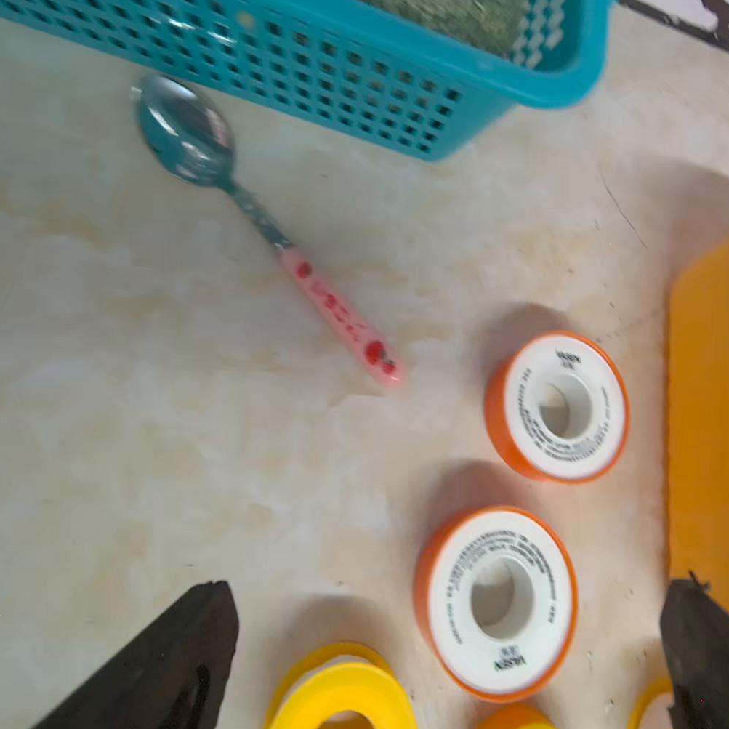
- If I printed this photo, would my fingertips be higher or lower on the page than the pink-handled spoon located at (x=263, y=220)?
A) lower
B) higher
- A
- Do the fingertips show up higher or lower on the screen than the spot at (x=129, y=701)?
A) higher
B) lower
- A
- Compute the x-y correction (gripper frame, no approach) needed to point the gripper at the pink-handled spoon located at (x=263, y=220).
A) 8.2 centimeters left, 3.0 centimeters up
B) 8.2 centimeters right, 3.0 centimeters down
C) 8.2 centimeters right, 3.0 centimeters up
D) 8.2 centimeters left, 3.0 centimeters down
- A
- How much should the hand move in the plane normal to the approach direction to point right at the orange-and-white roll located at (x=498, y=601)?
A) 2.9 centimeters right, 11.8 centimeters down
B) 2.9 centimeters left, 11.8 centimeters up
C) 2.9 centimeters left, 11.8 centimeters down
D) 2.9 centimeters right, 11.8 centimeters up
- A
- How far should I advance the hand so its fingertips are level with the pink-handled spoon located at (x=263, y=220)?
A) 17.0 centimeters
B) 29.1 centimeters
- A
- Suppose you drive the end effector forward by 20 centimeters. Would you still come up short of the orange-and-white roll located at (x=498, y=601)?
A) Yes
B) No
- B
